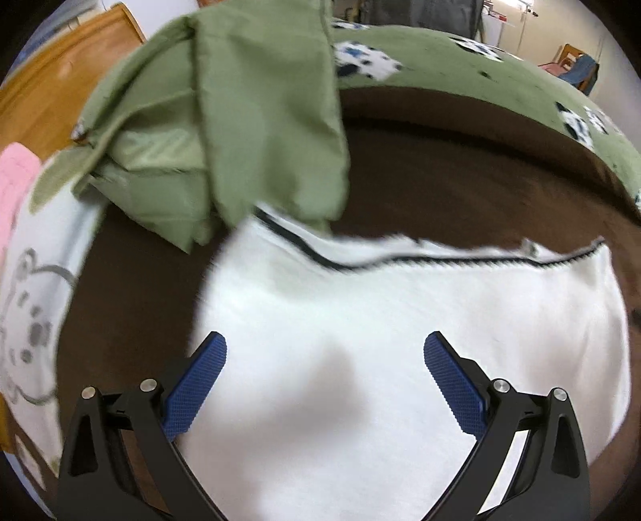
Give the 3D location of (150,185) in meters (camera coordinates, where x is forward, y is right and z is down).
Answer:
(0.207, -0.185, -0.086)

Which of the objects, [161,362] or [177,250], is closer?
[161,362]

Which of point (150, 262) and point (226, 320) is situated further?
point (150, 262)

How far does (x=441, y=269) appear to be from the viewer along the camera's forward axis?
21.2 cm

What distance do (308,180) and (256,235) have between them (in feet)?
0.263

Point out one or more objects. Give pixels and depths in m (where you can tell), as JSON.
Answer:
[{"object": "wooden headboard", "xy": [52, 83]}, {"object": "white fleece garment", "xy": [400, 320], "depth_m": 0.193}, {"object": "white bear-print pillow", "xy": [32, 288]}, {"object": "brown bed cover", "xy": [460, 188], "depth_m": 0.261}, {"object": "pink cloth", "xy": [11, 180]}, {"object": "folded green jacket", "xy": [240, 120], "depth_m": 0.219}]

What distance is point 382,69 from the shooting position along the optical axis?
0.778 feet

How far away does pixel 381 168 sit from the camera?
278 mm

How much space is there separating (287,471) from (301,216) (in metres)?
0.205

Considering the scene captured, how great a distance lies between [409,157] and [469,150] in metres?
0.114

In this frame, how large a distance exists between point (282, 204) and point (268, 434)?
0.187m

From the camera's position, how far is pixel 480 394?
0.200 ft

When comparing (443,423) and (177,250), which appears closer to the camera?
(443,423)

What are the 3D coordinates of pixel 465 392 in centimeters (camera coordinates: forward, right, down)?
(6.8, 5.2, 4.6)

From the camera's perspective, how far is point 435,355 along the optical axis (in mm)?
96

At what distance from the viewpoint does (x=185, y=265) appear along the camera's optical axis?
240 mm

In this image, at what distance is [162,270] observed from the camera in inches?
9.39

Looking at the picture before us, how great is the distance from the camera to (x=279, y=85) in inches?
8.90
